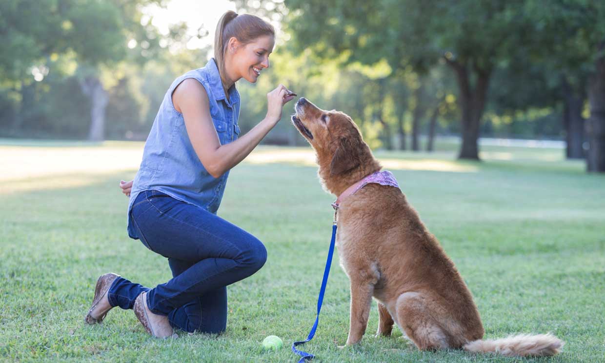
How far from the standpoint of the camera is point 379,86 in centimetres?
5462

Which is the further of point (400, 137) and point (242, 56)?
point (400, 137)

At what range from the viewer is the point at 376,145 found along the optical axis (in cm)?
5184

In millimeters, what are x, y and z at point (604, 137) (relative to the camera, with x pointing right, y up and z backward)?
(12815, 1872, -25812)

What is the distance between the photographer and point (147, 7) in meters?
50.1

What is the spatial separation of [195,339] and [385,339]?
1402 millimetres

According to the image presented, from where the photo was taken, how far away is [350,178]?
179 inches

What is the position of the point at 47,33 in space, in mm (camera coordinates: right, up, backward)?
(-16283, 9409, -38812)

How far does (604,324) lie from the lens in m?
4.99

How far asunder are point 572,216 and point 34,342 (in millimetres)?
10983

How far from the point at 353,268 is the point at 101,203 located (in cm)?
887

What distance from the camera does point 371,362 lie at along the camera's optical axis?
3.85 meters

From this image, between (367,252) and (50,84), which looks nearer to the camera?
(367,252)

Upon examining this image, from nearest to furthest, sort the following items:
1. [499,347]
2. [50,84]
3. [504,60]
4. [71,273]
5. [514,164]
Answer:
[499,347], [71,273], [504,60], [514,164], [50,84]

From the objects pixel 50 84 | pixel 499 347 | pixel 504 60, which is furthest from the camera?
pixel 50 84

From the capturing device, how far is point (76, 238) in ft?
26.3

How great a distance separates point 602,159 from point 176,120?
84.7ft

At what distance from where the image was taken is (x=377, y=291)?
171 inches

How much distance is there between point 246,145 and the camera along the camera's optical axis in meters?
4.05

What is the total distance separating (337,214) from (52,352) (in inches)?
83.4

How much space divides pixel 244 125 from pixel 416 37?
40.0 m

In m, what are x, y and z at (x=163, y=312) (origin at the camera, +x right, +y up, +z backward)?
(-0.96, -0.91, -4.21)
